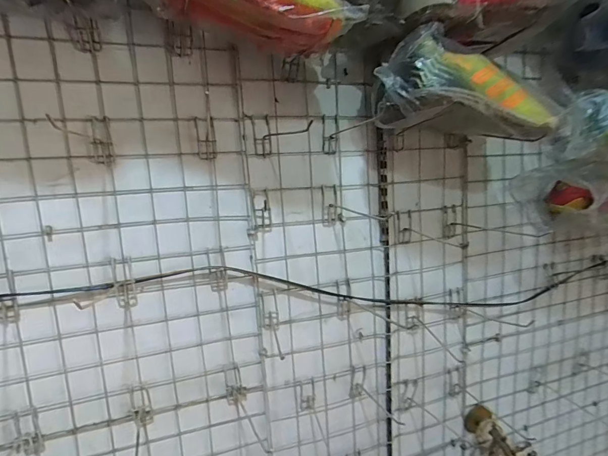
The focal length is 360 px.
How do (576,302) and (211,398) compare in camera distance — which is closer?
(211,398)

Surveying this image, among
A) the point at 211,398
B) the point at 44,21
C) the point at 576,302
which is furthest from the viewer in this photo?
the point at 576,302

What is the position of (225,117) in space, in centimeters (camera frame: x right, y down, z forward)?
(-12.5, -17.6, 56.8)

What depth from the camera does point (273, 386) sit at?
2.121 ft

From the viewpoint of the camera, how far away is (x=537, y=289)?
2.640 ft

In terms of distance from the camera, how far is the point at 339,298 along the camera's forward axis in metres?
0.661

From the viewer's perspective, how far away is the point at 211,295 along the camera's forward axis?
59.3 cm

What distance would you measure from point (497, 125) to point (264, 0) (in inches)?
14.32

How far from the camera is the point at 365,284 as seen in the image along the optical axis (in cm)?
68.0

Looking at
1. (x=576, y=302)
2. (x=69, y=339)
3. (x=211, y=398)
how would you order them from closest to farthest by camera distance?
1. (x=69, y=339)
2. (x=211, y=398)
3. (x=576, y=302)

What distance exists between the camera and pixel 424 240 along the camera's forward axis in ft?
2.289

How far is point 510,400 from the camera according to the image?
0.828 meters

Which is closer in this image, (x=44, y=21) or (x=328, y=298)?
(x=44, y=21)

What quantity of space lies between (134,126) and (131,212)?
127 millimetres

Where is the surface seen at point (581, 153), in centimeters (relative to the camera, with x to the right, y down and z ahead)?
(52.5, -14.2, 67.4)

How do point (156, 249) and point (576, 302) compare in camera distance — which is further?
point (576, 302)

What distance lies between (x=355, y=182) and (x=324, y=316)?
253 millimetres

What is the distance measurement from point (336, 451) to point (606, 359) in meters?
0.730

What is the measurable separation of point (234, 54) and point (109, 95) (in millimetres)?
194

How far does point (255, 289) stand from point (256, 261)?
0.048 metres

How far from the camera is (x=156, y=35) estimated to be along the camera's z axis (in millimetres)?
524

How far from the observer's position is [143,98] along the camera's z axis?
1.739 ft

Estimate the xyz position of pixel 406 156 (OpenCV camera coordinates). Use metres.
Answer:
(0.205, -0.142, 0.711)
